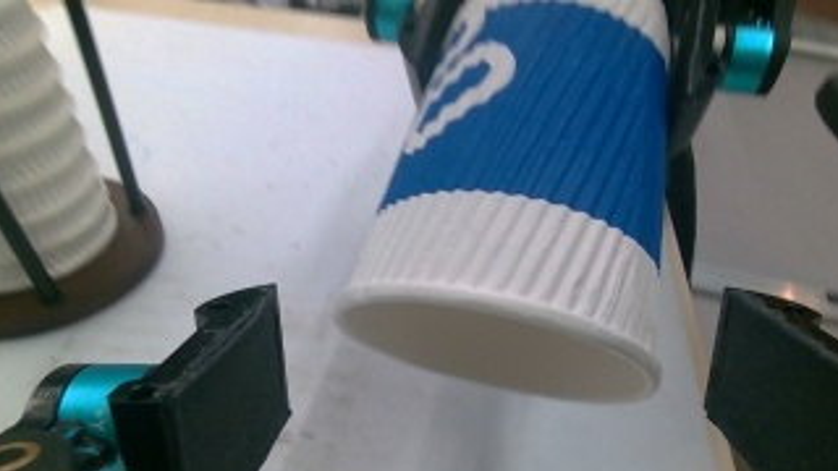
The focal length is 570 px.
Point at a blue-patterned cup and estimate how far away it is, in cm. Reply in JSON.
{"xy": [504, 281], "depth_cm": 9.7}
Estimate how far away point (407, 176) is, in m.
0.118
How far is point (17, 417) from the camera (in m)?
0.205
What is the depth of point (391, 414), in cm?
22.0
